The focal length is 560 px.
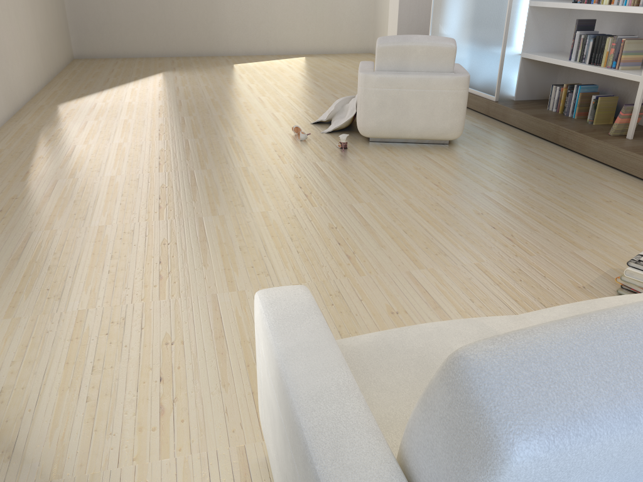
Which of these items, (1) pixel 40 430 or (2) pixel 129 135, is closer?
(1) pixel 40 430

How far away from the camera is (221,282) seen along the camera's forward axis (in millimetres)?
2508

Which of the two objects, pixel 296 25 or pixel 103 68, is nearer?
pixel 103 68

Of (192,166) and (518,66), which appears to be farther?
(518,66)

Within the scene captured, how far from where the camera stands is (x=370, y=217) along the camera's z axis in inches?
127

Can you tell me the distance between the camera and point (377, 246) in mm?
2864

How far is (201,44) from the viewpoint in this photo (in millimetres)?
9952

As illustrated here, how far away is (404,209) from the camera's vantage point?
3.34m

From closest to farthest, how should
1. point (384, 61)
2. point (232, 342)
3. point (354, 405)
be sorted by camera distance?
point (354, 405), point (232, 342), point (384, 61)

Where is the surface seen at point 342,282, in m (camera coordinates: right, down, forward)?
(0.10, 0.19, 2.52)

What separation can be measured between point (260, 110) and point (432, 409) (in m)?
5.42

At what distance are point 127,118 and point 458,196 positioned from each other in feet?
11.5

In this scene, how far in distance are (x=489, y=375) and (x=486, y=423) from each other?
54 millimetres

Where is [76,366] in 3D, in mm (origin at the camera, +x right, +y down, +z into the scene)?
(-859, 440, 1955)

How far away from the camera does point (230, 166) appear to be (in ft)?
13.4

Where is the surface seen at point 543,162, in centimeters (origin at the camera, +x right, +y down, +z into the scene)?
(170, -60, 427)

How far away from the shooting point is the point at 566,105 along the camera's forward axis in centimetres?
502

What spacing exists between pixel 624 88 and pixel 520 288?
10.9 ft

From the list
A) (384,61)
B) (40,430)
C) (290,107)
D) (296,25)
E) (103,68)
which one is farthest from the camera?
(296,25)

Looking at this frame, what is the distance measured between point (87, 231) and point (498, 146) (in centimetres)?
330

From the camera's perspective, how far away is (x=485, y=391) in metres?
0.63

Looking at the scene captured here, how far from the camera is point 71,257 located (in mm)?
2717

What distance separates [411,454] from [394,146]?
3983mm
